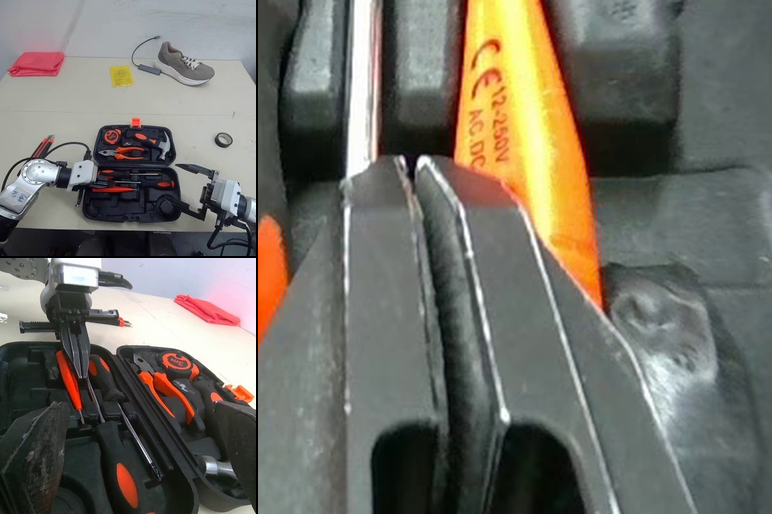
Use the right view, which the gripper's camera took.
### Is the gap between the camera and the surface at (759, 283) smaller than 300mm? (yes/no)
Yes

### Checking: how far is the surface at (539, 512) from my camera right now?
Approx. 63mm

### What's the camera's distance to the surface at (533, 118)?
Approx. 105mm

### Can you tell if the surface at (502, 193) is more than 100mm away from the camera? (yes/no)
No

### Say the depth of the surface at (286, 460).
Approx. 55mm

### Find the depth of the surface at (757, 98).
Approx. 135mm

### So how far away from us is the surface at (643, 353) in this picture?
Approx. 103mm

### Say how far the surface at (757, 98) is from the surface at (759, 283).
Approx. 32mm

